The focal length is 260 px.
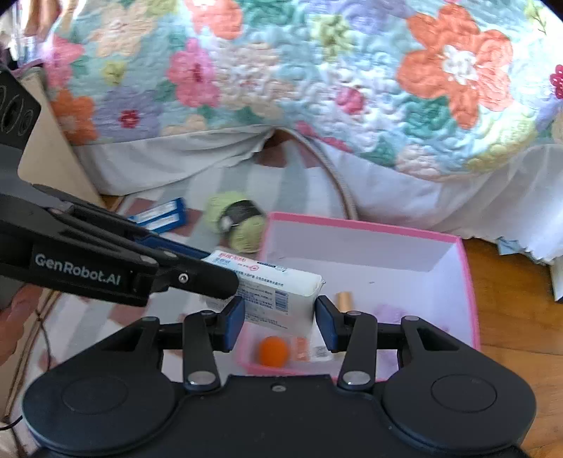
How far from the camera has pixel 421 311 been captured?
1.211ft

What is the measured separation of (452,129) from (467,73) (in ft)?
0.272

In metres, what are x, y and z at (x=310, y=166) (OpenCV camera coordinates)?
(0.060, -0.141, 0.468)

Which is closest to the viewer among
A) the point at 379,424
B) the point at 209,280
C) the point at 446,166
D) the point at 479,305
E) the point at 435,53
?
the point at 379,424

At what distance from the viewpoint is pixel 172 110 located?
0.466m

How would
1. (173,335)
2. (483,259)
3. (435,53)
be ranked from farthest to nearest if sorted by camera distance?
(483,259) → (435,53) → (173,335)

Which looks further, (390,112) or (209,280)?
(390,112)

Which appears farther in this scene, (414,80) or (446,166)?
(446,166)

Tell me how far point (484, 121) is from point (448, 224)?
0.210 metres

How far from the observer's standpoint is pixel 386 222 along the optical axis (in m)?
0.412

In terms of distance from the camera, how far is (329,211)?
459mm

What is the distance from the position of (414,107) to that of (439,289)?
0.918 ft

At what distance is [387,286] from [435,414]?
0.390m

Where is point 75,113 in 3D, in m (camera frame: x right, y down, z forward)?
(-0.445, -0.285, 0.391)

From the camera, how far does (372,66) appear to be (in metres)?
0.241

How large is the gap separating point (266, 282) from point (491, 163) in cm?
32.4

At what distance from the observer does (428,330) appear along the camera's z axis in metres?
0.075

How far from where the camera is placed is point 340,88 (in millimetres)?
292

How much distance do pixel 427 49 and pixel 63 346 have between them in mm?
727

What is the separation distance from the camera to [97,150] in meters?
0.484

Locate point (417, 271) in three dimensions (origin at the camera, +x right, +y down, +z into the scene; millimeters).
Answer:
(244, 49, 410)

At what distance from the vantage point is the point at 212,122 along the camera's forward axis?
1.576 feet

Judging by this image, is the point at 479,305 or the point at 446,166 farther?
the point at 479,305
